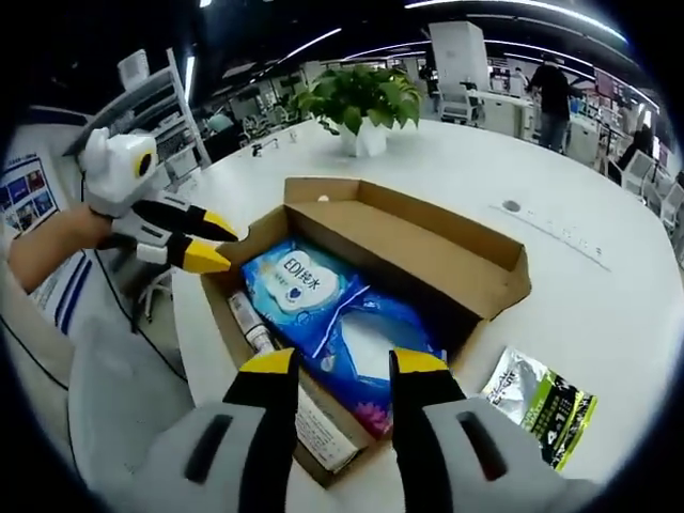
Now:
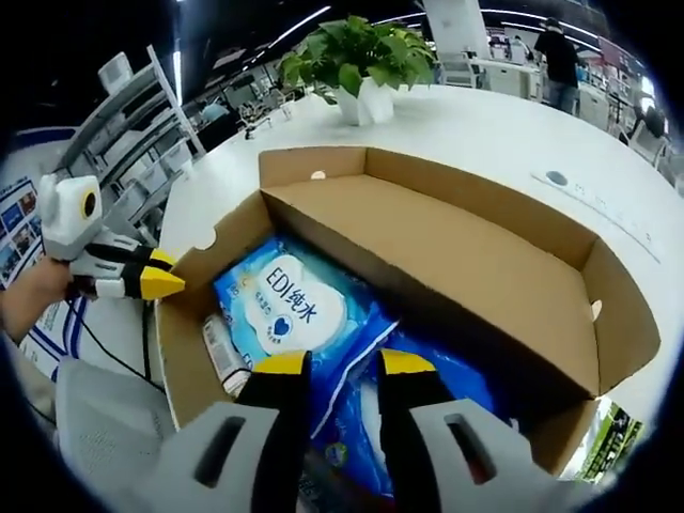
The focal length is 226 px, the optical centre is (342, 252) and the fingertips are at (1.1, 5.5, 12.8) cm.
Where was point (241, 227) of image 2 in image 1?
[267, 228]
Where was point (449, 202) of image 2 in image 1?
[416, 223]
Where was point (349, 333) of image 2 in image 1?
[339, 296]
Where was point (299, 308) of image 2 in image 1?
[308, 281]
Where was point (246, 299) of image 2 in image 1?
[267, 279]
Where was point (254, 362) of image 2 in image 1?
[273, 317]
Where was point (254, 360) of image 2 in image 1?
[274, 316]
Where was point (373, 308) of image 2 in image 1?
[354, 278]
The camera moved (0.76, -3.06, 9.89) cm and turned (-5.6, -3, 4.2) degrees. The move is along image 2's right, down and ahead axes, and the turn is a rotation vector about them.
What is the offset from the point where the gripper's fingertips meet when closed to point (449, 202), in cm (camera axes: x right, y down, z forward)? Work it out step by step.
In image 1: (416, 223)
Lens distortion: too large to triangulate
Depth by eye ≈ 21.8 cm
Right of the camera ≈ 11.4 cm
Down from the camera ≈ -5.4 cm
Offset = (right, down, depth) - fingertips = (11.4, -5.4, 21.8) - (1.1, 5.5, 12.8) = (10.3, -10.9, 9.0) cm
Between the fingers? no
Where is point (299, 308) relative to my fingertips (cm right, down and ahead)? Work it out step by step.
In image 1: (308, 281)
Lens distortion: small
Without the rotation = (308, 281) rotated by (5.6, 3, -4.2) degrees = (322, 261)
Parallax in y = 261 - 308 = -47 px
Pixels from centre = 261 - 252 = 9 px
Depth = (focal length * move down - pixels from centre * move ahead) / parallax = (226 * (-3.06) - 9 * 9.89) / (-47) = (-691.56 - 89.01) / (-47) = -780.57 / (-47) = 16.6 cm
Right of the camera ≈ -3.3 cm
Down from the camera ≈ 4.2 cm
Offset = (right, down, depth) - fingertips = (-3.3, 4.2, 16.6) - (1.1, 5.5, 12.8) = (-4.4, -1.3, 3.8) cm
Between the fingers? no
